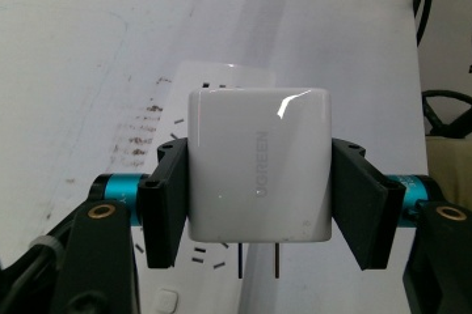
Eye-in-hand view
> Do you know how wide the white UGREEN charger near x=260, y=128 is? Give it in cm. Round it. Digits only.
4
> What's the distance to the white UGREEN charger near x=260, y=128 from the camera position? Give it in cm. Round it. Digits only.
8
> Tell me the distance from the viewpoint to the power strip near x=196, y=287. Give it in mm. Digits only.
172
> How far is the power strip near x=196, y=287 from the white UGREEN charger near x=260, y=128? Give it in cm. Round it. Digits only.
13
